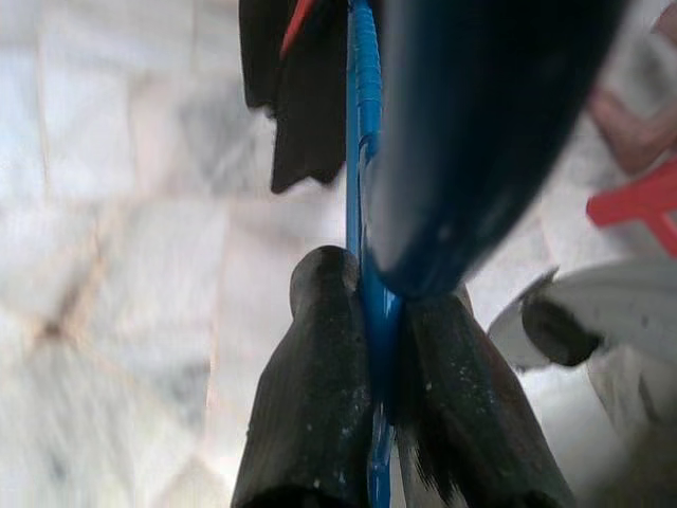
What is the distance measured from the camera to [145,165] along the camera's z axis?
2.549 feet

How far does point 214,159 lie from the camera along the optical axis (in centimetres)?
79.8

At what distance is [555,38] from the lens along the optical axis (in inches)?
2.01

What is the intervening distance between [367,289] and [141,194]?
78.6cm

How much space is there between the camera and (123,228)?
29.48 inches

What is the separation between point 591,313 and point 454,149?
1.195ft

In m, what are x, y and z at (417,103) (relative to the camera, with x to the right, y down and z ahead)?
(0.012, -0.024, 0.065)

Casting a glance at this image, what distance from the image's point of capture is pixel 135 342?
0.720m

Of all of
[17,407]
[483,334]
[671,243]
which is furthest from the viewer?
[671,243]

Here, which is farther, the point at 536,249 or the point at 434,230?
the point at 536,249

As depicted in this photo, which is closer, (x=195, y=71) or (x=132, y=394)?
(x=132, y=394)

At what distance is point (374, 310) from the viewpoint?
0.254 ft

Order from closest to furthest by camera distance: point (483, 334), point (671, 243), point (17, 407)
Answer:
point (483, 334), point (17, 407), point (671, 243)

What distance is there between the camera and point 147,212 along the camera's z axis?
2.497 feet

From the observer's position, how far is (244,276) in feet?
2.519

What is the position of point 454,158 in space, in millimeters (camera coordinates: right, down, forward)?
(19, -16, 68)

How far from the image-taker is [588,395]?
0.834 meters

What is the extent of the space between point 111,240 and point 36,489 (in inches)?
16.02

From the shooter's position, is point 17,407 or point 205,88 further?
point 205,88

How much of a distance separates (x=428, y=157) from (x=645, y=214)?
37.65 inches

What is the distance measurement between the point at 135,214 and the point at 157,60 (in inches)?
12.31

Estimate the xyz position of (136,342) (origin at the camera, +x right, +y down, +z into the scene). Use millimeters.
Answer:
(-344, 145, 720)

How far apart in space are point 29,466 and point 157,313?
295 millimetres
